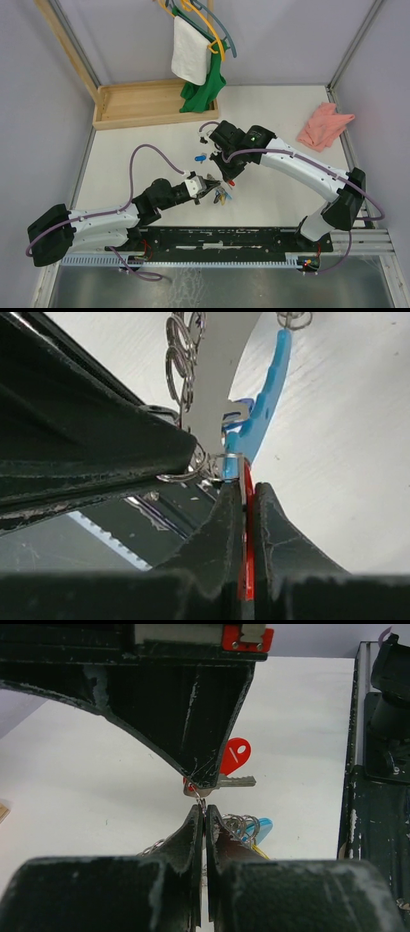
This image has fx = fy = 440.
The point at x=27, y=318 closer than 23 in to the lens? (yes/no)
Yes
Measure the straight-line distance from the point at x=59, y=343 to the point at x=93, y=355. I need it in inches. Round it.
1 in
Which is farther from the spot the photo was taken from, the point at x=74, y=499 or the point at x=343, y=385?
The point at x=343, y=385
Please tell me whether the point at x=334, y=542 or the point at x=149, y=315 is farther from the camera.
The point at x=334, y=542
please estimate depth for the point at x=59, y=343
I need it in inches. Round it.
13 in
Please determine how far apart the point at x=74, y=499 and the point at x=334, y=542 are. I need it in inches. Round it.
11 in
